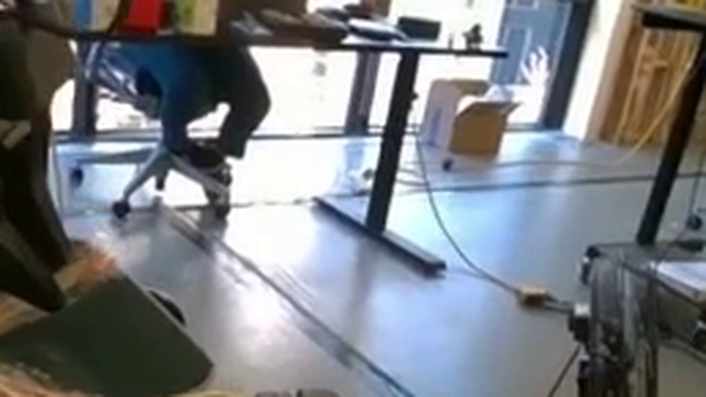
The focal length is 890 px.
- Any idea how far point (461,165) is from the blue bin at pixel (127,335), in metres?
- About 4.26m.
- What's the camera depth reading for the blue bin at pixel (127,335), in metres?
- About 0.49m.
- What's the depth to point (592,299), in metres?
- About 1.94m.
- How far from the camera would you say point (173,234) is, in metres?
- About 3.17m.
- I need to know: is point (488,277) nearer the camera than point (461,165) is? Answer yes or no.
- Yes.
